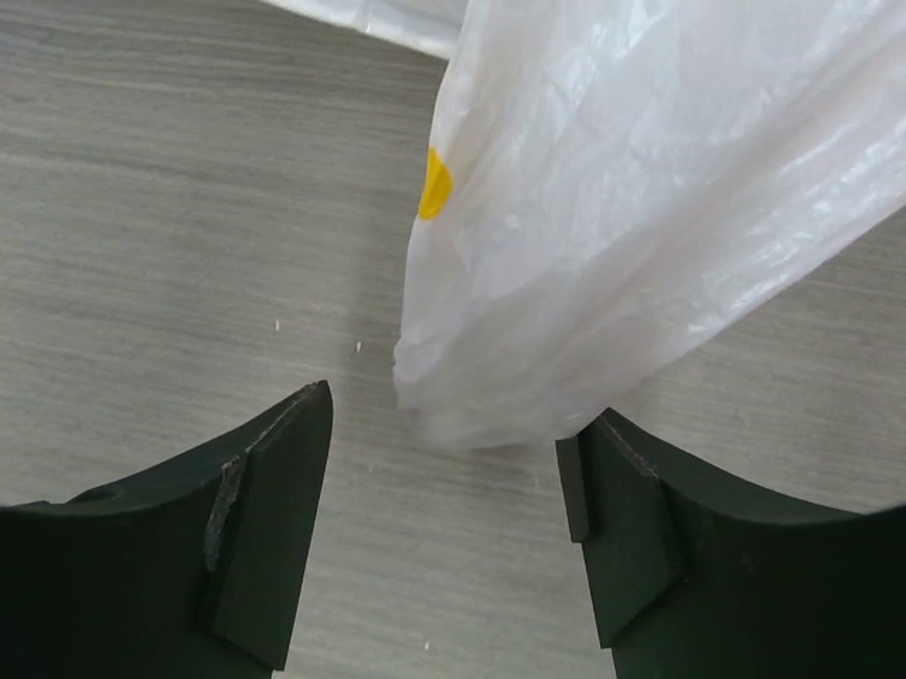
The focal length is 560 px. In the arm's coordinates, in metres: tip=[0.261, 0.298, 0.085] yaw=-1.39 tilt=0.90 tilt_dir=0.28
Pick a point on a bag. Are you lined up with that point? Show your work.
Bag: at (646, 163)
Where the gripper would land if lowered straight down: (469, 387)
Gap right in the picture: about 0.043 m
Gap up in the picture: about 0.050 m
Picture right, in the arm's axes = (cos(yaw), sin(yaw)) = (cos(-1.39), sin(-1.39)) = (0.180, -0.984)
Picture up, in the arm's axes = (-sin(yaw), cos(yaw)) = (0.984, 0.180)
Move = gap right * picture right + gap up * picture up = 0.043 * (0.180, -0.984) + 0.050 * (0.984, 0.180) = (0.057, -0.033) m
Goal = tip + move = (0.261, 0.298) + (0.057, -0.033) = (0.318, 0.265) m
Length of the move = sqrt(0.057^2 + (-0.033)^2) = 0.066 m
Lined up (within 0.02 m)? 0.066 >= 0.02, so no
